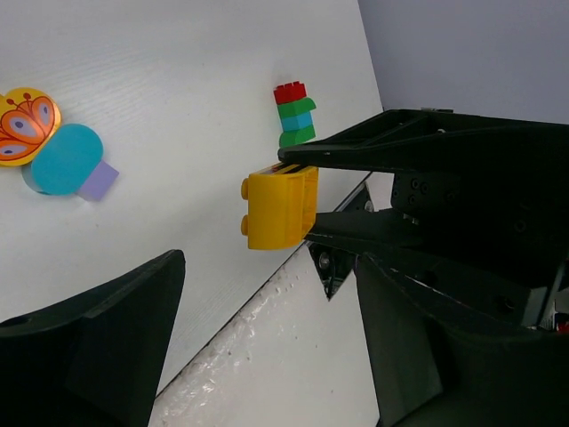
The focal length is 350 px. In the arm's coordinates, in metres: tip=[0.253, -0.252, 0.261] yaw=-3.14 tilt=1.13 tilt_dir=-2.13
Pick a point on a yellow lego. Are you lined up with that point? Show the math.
Yellow lego: pixel (281, 191)
Going straight down, the gripper lands at: (75, 234)
Error right in the image ≈ -0.006 m (as if seen from straight overhead; perspective puts the point's pixel right of the landing spot)
Error up in the image ≈ 0.028 m
Image right, in the arm's axes = (cos(yaw), sin(yaw)) = (cos(-3.14), sin(-3.14)) = (-1.000, -0.002)
Image up, in the arm's axes = (-sin(yaw), cos(yaw)) = (0.002, -1.000)
Move = error right × image right + error up × image up = -0.006 × (-1.000, -0.002) + 0.028 × (0.002, -1.000) = (0.006, -0.028) m
New position = tip + move = (0.253, -0.252) + (0.006, -0.028) = (0.259, -0.280) m
Distance to move = √(0.006² + (-0.028)²) = 0.029 m
Lined up (within 0.02 m)? 0.029 ≥ 0.02, so no
